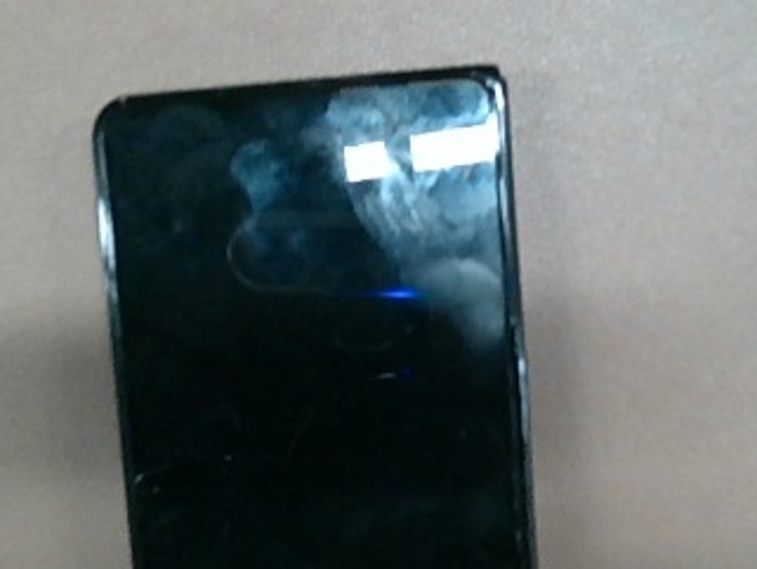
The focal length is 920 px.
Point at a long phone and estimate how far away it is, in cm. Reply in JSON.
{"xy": [317, 473], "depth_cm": 15.3}
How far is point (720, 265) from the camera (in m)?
0.167
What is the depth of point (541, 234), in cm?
16.8
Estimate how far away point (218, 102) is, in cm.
14.9
